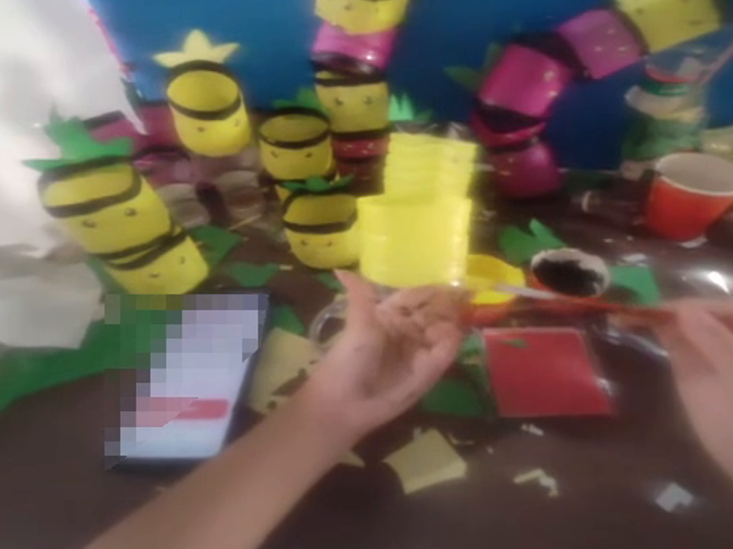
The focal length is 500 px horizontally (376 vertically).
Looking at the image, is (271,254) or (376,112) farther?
(271,254)

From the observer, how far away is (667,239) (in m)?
0.464

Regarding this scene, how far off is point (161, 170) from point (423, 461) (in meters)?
0.386

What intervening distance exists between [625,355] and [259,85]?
410 mm

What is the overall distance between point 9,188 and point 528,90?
0.457 m

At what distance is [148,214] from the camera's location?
365 mm

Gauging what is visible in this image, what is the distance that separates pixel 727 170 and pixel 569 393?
285mm

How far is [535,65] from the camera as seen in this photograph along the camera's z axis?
1.128ft

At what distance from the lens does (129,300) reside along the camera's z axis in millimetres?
426

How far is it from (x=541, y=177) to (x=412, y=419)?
29.5 centimetres

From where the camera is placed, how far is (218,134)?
1.278ft

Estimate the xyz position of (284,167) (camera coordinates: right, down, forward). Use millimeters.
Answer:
(-73, -126, 438)

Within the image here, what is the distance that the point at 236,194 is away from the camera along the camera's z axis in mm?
513

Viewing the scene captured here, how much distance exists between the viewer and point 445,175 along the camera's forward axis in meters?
0.368

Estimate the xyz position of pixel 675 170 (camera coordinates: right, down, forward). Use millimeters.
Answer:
(270, -117, 409)

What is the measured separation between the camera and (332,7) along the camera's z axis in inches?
13.31

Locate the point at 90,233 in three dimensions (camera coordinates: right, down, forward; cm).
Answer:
(-18.6, -4.0, 35.8)

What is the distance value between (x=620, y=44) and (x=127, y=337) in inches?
18.89

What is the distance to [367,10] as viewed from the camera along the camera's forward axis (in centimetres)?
32.7
